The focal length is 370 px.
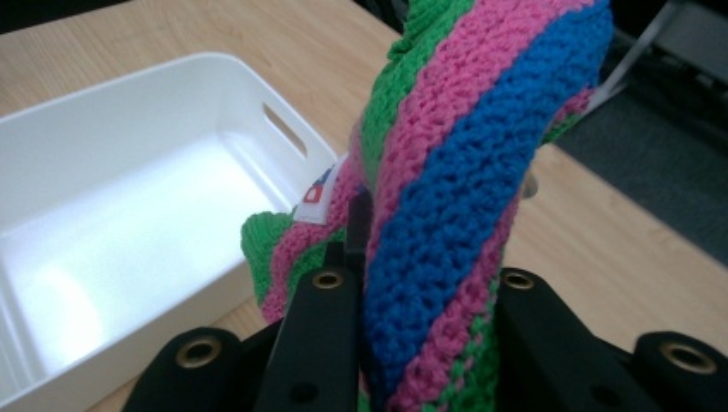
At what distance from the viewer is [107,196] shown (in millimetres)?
352

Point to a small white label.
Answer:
(316, 189)

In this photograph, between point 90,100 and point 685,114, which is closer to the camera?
point 90,100

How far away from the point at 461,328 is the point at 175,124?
0.379 metres

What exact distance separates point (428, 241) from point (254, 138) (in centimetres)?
35.9

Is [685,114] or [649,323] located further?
[685,114]

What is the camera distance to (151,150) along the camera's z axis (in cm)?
36.7

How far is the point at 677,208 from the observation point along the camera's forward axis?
1.253 m

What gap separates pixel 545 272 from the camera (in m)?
0.356

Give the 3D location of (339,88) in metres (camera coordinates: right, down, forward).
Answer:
(-0.031, -0.150, 0.477)

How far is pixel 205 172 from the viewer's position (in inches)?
14.93

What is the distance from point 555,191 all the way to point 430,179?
1.323 ft

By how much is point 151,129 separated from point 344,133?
0.197m

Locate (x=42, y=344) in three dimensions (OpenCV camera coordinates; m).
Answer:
(-0.242, 0.104, 0.279)

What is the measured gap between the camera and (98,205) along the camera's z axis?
13.64 inches

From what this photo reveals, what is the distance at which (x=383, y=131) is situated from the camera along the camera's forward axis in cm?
7.8

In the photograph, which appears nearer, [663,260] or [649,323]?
[649,323]

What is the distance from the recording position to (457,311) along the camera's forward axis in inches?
2.49
